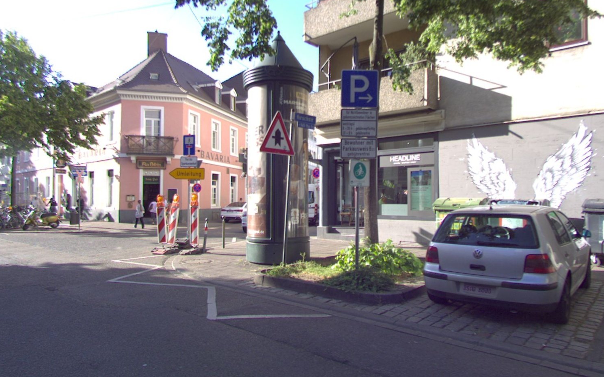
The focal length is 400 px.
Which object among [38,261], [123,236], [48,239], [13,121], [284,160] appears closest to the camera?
[284,160]

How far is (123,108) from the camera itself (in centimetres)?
2595

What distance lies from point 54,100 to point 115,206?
7.19 metres

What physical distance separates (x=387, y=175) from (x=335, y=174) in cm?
1074

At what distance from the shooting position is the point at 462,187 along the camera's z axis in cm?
1164

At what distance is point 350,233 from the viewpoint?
566 inches

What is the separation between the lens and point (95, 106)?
28196 mm

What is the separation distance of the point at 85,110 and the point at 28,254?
16231 millimetres

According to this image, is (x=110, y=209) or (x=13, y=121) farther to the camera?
(x=110, y=209)

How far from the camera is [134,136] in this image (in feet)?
85.6

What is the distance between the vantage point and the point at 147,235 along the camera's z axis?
18869 millimetres

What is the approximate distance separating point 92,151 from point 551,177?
25.5 meters

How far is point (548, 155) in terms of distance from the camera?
1025cm

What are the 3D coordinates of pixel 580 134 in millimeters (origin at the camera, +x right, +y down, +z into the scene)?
(6688, -1263, 9832)

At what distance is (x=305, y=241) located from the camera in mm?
9237

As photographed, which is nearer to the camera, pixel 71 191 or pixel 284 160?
pixel 284 160

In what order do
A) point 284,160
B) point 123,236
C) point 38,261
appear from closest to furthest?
point 284,160
point 38,261
point 123,236

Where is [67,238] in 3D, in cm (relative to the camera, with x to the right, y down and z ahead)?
(-1007, 209, 1725)

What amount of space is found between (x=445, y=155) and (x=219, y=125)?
22.9 m

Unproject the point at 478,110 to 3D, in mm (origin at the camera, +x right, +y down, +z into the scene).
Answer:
(4939, -2117, 11401)

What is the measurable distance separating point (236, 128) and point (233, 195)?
560cm

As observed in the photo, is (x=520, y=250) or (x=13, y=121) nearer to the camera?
(x=520, y=250)

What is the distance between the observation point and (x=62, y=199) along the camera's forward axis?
3130 cm
